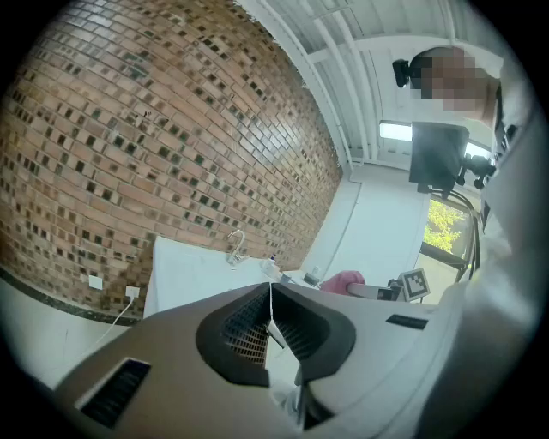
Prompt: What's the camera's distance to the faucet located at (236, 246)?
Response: approximately 0.96 meters

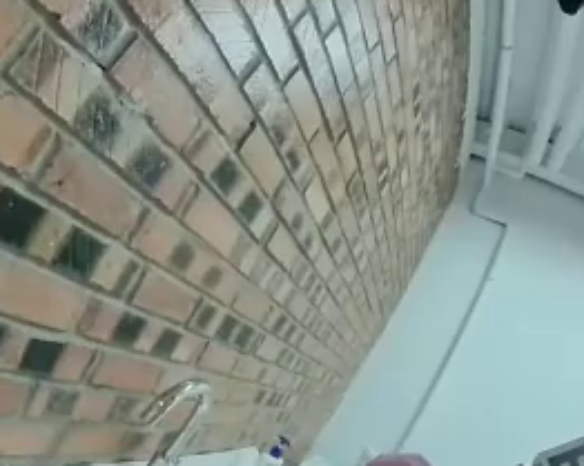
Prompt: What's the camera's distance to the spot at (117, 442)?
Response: approximately 0.41 meters

